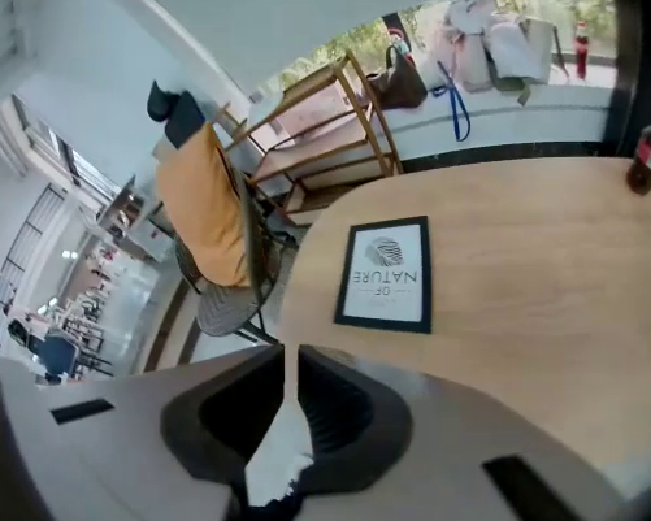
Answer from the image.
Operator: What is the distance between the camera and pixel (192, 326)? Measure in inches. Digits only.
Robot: 47.1
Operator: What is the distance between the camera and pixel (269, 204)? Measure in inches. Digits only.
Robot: 54.2
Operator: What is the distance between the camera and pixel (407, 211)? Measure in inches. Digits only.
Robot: 15.0
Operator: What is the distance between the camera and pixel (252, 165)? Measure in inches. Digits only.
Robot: 48.1
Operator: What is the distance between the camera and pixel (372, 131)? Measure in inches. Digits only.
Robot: 22.6
